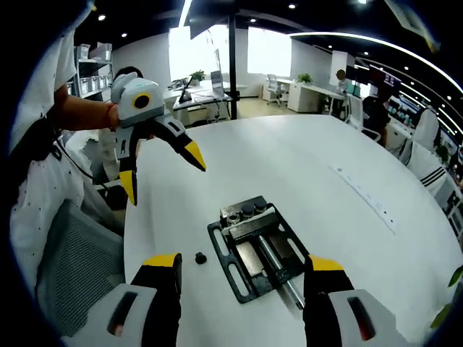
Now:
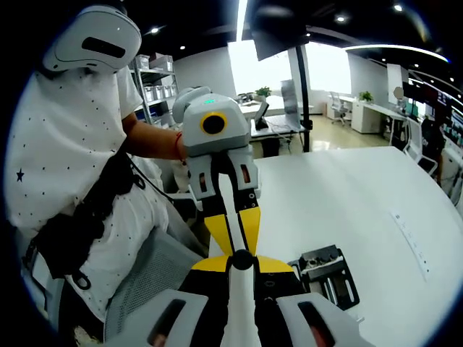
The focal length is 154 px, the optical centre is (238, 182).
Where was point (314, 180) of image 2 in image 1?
[237, 142]
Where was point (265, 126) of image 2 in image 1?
[189, 99]
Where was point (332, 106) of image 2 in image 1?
[268, 88]
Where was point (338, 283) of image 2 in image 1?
[277, 241]
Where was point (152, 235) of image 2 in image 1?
[63, 209]
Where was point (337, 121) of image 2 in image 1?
[273, 102]
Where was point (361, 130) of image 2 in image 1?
[297, 109]
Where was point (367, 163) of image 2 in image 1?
[299, 127]
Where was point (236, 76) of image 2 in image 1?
[173, 62]
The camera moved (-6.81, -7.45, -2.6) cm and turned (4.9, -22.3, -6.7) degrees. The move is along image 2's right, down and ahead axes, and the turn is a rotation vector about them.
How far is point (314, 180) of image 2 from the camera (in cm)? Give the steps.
Same point in image 1: (237, 142)
Lens distortion: too large to triangulate
Depth by eye ~ 52.0 cm
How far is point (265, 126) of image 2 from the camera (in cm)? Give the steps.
Same point in image 1: (189, 99)
Lens distortion: too large to triangulate
Depth by eye ~ 76.9 cm
